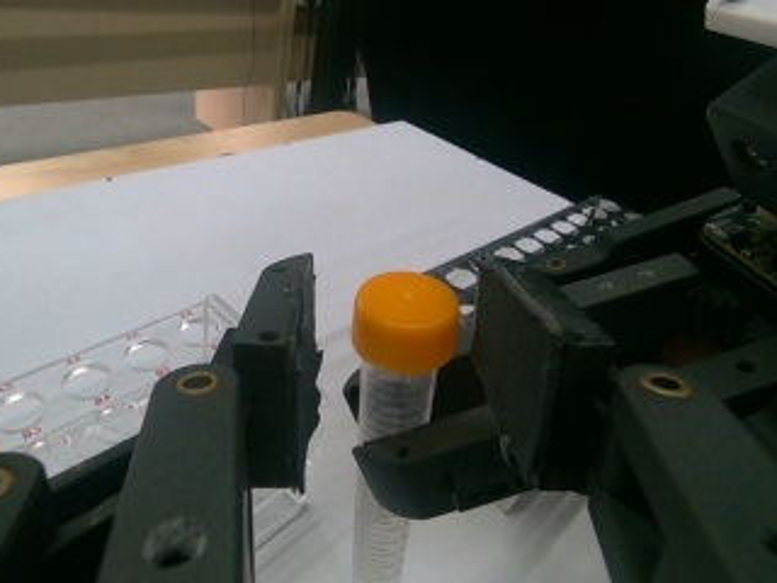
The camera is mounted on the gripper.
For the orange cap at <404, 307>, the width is 0.8in.
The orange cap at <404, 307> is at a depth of 4.0in.
